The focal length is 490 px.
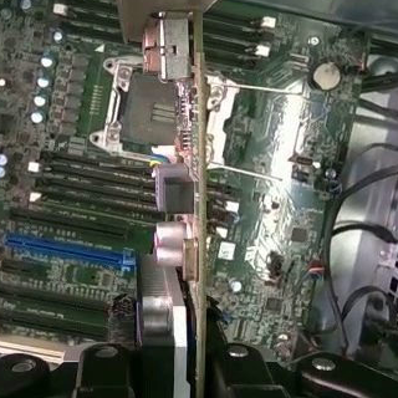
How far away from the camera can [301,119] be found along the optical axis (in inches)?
14.77

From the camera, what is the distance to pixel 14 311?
1.222 feet

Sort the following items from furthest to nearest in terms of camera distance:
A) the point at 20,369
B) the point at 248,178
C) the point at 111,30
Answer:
the point at 248,178 > the point at 111,30 > the point at 20,369

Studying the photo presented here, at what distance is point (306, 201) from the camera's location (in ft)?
1.27

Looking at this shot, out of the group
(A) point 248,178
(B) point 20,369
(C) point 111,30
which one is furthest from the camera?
(A) point 248,178

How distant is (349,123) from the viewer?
38.2 cm

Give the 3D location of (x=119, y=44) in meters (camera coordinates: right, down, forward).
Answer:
(-0.058, -0.114, 0.349)

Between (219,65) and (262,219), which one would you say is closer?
(219,65)

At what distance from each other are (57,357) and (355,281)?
0.24 meters

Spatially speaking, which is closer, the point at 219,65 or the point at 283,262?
the point at 219,65

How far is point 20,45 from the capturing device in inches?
13.41

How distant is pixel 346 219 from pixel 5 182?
267mm

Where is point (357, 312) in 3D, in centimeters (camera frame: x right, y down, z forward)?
(12.4, 8.9, 40.8)

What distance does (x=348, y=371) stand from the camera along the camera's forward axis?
0.11m

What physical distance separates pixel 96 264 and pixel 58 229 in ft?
0.13

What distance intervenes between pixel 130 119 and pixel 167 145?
3.4 centimetres

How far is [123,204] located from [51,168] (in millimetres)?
60

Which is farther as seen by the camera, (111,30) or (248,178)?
(248,178)

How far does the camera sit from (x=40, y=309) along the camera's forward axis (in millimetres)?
375

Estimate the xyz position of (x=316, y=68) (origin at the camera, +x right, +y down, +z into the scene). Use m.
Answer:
(0.086, -0.097, 0.369)

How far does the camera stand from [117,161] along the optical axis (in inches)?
14.28

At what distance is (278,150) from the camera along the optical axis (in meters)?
0.38

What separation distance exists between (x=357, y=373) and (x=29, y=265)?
30.7 cm
